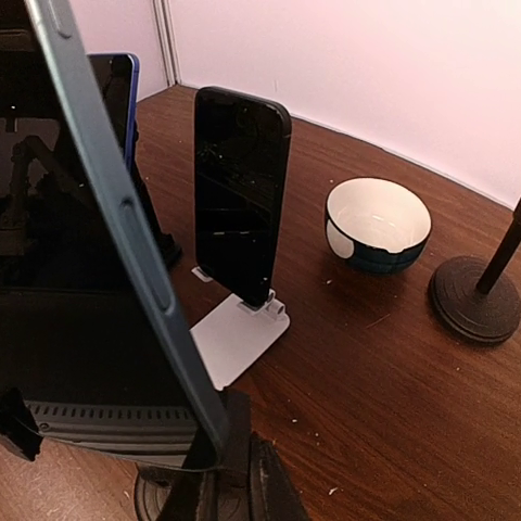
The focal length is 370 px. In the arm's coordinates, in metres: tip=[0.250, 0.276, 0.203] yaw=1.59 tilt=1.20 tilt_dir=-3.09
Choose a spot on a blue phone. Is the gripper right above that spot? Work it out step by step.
Blue phone: at (116, 71)
Spot straight below the gripper: (232, 454)
Gap right in the image ~ -0.087 m
Gap up in the image ~ 0.271 m
Image right, in the arm's axes = (cos(yaw), sin(yaw)) = (cos(1.59), sin(1.59)) = (-0.019, 1.000)
Image up, in the arm's axes = (-sin(yaw), cos(yaw)) = (-1.000, -0.019)
Move = gap right * image right + gap up * image up = -0.087 * (-0.019, 1.000) + 0.271 * (-1.000, -0.019) = (-0.269, -0.092) m
Target = tip + move = (0.250, 0.276) + (-0.269, -0.092) = (-0.019, 0.184) m
Length of the move = sqrt((-0.269)**2 + (-0.092)**2) = 0.284 m
Lined up (within 0.02 m)? 0.284 >= 0.02, so no
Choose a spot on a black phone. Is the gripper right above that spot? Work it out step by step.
Black phone: at (241, 130)
Spot straight below the gripper: (232, 454)
Gap right in the image ~ 0.009 m
Gap up in the image ~ 0.169 m
Image right, in the arm's axes = (cos(yaw), sin(yaw)) = (cos(1.59), sin(1.59)) = (-0.019, 1.000)
Image up, in the arm's axes = (-sin(yaw), cos(yaw)) = (-1.000, -0.019)
Move = gap right * image right + gap up * image up = 0.009 * (-0.019, 1.000) + 0.169 * (-1.000, -0.019) = (-0.169, 0.006) m
Target = tip + move = (0.250, 0.276) + (-0.169, 0.006) = (0.081, 0.282) m
Length of the move = sqrt((-0.169)**2 + 0.006**2) = 0.169 m
Lined up (within 0.02 m)? 0.169 >= 0.02, so no
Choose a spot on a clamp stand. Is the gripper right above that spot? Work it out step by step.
Clamp stand: at (475, 301)
Spot straight below the gripper: (232, 454)
Gap right in the image ~ 0.235 m
Gap up in the image ~ 0.162 m
Image right, in the arm's axes = (cos(yaw), sin(yaw)) = (cos(1.59), sin(1.59)) = (-0.019, 1.000)
Image up, in the arm's axes = (-sin(yaw), cos(yaw)) = (-1.000, -0.019)
Move = gap right * image right + gap up * image up = 0.235 * (-0.019, 1.000) + 0.162 * (-1.000, -0.019) = (-0.166, 0.232) m
Target = tip + move = (0.250, 0.276) + (-0.166, 0.232) = (0.084, 0.508) m
Length of the move = sqrt((-0.166)**2 + 0.232**2) = 0.285 m
Lined up (within 0.02 m)? 0.285 >= 0.02, so no
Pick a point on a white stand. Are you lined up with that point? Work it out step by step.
White stand: at (232, 337)
Spot straight below the gripper: (232, 454)
Gap right in the image ~ -0.014 m
Gap up in the image ~ 0.157 m
Image right, in the arm's axes = (cos(yaw), sin(yaw)) = (cos(1.59), sin(1.59)) = (-0.019, 1.000)
Image up, in the arm's axes = (-sin(yaw), cos(yaw)) = (-1.000, -0.019)
Move = gap right * image right + gap up * image up = -0.014 * (-0.019, 1.000) + 0.157 * (-1.000, -0.019) = (-0.157, -0.017) m
Target = tip + move = (0.250, 0.276) + (-0.157, -0.017) = (0.093, 0.259) m
Length of the move = sqrt((-0.157)**2 + (-0.017)**2) = 0.158 m
Lined up (within 0.02 m)? 0.158 >= 0.02, so no
